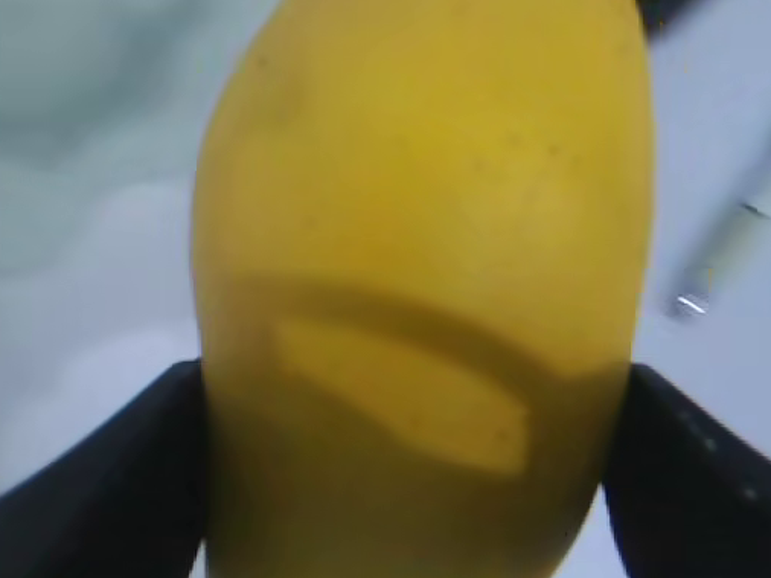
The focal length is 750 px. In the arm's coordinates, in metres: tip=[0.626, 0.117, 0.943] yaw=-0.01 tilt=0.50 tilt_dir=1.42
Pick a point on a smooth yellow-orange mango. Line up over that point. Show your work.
Smooth yellow-orange mango: at (419, 240)
Where the gripper would land: (406, 414)
Gap right in the picture ≈ -0.002 m
Gap up in the picture ≈ 0.024 m
Picture right, in the arm's axes = (cos(yaw), sin(yaw)) = (cos(-0.01), sin(-0.01)) = (1.000, -0.010)
Picture up, in the arm's axes = (-sin(yaw), cos(yaw)) = (0.010, 1.000)
Move = gap right × picture right + gap up × picture up = -0.002 × (1.000, -0.010) + 0.024 × (0.010, 1.000) = (-0.002, 0.024) m
Goal = tip + move = (0.626, 0.117) + (-0.002, 0.024) = (0.624, 0.141) m
Length of the move = √((-0.002)² + 0.024²) = 0.024 m
Lined up to begin with (within 0.02 m)? 0.024 ≥ 0.02, so no
